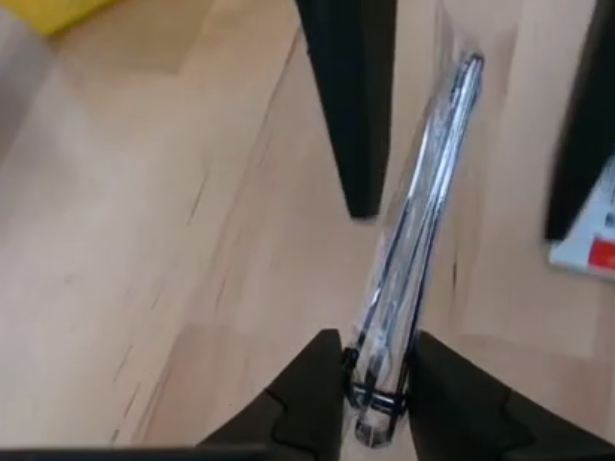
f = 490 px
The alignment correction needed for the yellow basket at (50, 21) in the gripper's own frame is 14 cm left and 9 cm up.
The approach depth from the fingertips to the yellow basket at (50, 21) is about 15 cm.
